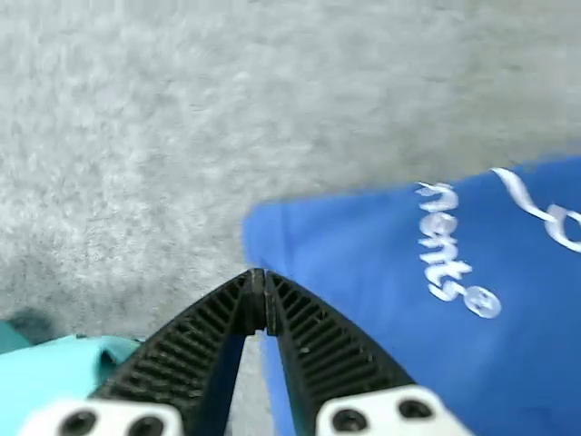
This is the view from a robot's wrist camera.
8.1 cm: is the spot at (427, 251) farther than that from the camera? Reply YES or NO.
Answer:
YES
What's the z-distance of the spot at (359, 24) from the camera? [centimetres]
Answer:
20.9 cm
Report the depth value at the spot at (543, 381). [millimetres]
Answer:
195 mm
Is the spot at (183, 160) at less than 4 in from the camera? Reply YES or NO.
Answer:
NO
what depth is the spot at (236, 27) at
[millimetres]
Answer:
216 mm
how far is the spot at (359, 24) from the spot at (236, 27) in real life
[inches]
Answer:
2.5 in
